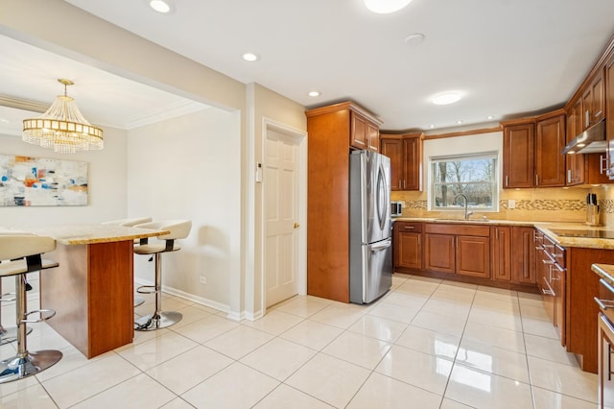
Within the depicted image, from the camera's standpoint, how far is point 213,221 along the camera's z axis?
3.33m

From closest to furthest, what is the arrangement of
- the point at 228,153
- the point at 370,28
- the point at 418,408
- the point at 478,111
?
the point at 418,408
the point at 370,28
the point at 228,153
the point at 478,111

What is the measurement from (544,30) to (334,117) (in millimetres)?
1990

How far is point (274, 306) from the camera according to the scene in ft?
11.0

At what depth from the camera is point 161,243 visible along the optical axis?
3.50 metres

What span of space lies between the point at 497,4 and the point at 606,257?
191 cm

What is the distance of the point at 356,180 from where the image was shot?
3.35 m

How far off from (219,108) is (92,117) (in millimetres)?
2645

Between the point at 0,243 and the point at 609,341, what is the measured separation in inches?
124

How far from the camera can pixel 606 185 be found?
318 centimetres

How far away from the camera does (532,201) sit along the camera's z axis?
4215 millimetres

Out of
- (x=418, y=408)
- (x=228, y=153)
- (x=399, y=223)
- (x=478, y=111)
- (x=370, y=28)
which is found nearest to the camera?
(x=418, y=408)

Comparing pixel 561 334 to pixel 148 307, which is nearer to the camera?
pixel 561 334

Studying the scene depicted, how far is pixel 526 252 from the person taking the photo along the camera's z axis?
3.77 metres

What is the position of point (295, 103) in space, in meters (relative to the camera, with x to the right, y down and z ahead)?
(-0.14, -1.26, 3.52)

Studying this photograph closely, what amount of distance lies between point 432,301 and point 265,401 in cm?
250

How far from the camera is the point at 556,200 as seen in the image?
4043mm

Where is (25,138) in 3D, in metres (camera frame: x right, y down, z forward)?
(-3.03, -0.71, 3.04)

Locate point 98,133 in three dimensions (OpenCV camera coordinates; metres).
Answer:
(-2.38, -0.80, 3.22)

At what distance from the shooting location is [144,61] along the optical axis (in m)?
2.18

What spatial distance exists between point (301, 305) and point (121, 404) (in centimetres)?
196

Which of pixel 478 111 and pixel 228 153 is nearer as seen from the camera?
pixel 228 153

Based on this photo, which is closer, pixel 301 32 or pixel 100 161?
pixel 301 32
